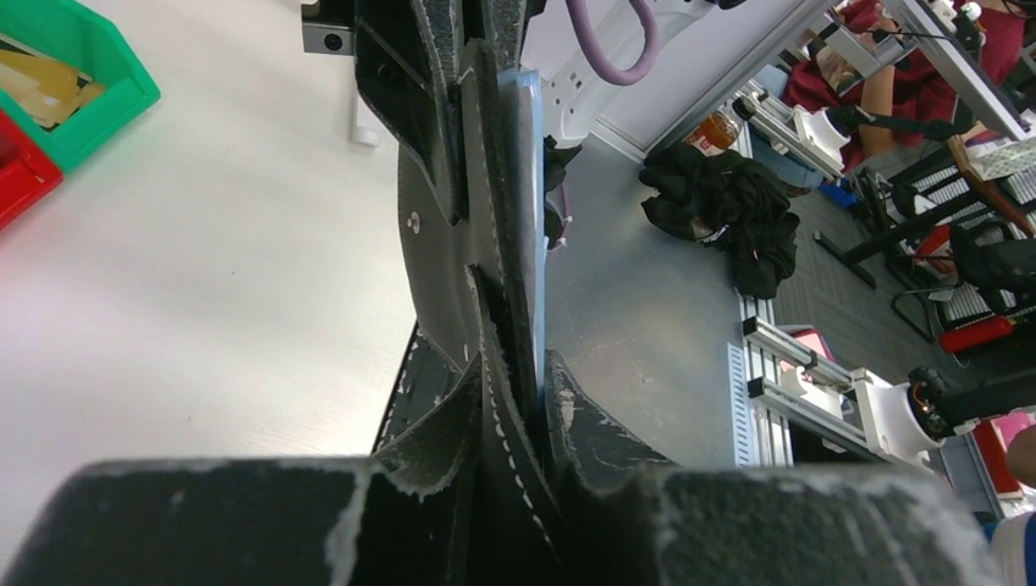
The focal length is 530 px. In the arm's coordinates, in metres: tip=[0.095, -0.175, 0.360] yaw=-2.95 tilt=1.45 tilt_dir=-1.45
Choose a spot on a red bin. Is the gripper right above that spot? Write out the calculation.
Red bin: at (31, 176)
Going straight down, the gripper lands at: (301, 526)
Offset right in the image: about -0.243 m
Offset up in the image: about 0.220 m
Image right, in the arm's axes = (cos(yaw), sin(yaw)) = (cos(-2.95), sin(-2.95)) = (-0.982, -0.190)
Image up, in the arm's axes = (-sin(yaw), cos(yaw)) = (0.190, -0.982)
Move = offset right * image right + offset up * image up = -0.243 * (-0.982, -0.190) + 0.220 * (0.190, -0.982) = (0.280, -0.170) m
Goal = tip + move = (0.095, -0.175) + (0.280, -0.170) = (0.375, -0.345) m
Distance to move = sqrt(0.280^2 + (-0.170)^2) = 0.328 m
Lined up (within 0.02 m)? 0.328 >= 0.02, so no
